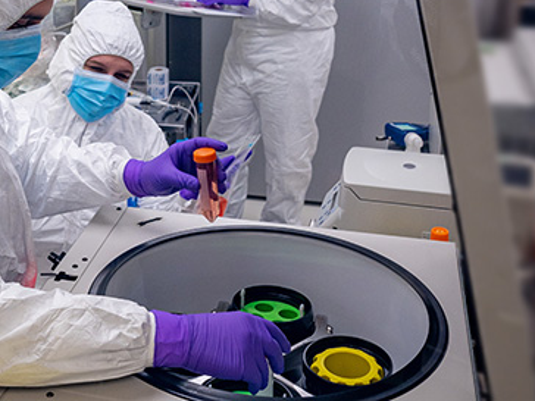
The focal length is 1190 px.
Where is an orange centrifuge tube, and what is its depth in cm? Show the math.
Position in the image: (207, 182)
Opposite edges: (205, 147), (210, 222)
Span in pixels = √((210 - 205)² + (222 - 147)²) = 75 px
Real span ≈ 11.3 cm
Depth = focal length · real span / span in pixels = 1190 · 11.3 / 75 = 179.3 cm
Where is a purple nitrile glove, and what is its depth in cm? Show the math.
Position in the image: (221, 345)
Opposite edges: (156, 337), (288, 351)
Span in pixels = √((288 - 156)² + (351 - 337)²) = 133 px
Real span ≈ 16.5 cm
Depth = focal length · real span / span in pixels = 1190 · 16.5 / 133 = 147.6 cm
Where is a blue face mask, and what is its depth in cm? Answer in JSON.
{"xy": [5, 59], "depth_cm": 168.4}
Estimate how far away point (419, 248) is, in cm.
165.3
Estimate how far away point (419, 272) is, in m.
1.593
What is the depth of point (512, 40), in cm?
79.9
